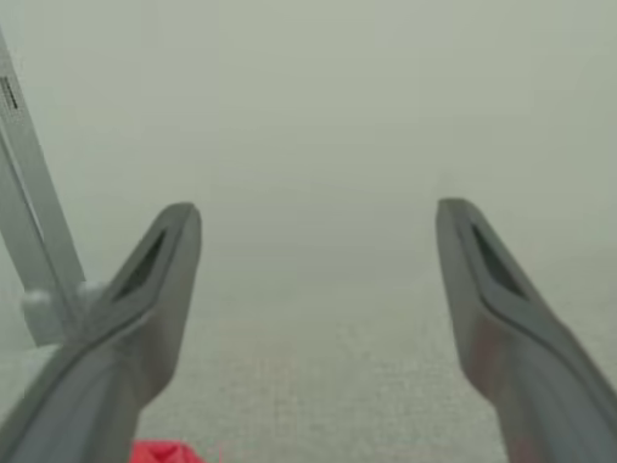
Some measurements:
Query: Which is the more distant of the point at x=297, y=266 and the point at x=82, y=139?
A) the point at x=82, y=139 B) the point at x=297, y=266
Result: B)
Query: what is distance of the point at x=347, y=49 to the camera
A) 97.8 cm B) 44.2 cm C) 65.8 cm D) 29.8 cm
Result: C)
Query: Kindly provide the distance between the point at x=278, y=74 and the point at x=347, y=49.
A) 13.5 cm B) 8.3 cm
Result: B)
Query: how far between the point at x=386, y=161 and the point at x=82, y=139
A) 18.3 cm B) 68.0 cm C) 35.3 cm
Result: C)
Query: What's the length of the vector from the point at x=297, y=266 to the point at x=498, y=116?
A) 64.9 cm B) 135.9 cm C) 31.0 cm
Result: C)
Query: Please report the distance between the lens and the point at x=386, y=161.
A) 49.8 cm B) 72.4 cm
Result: B)
